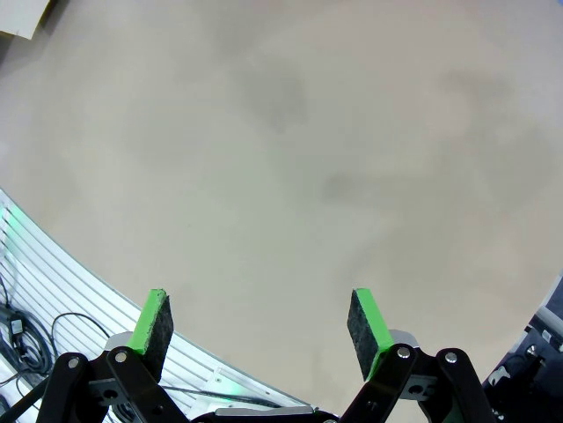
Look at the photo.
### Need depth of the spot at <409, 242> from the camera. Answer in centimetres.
28.7

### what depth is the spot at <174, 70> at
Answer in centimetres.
28.4

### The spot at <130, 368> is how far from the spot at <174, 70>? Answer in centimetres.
28.4

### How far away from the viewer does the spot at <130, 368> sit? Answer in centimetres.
8.9

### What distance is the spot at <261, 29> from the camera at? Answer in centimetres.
27.4

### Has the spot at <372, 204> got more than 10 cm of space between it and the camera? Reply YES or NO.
YES

